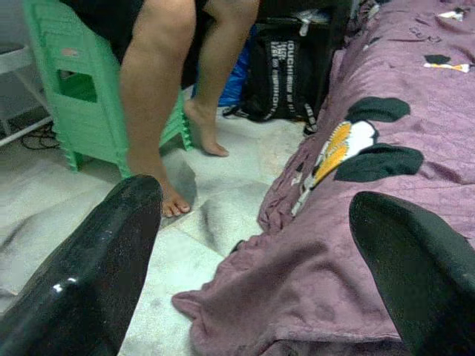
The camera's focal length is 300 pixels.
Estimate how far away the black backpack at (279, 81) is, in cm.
115.9
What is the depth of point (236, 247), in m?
0.783
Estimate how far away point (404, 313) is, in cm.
7.4
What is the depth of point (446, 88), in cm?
53.0
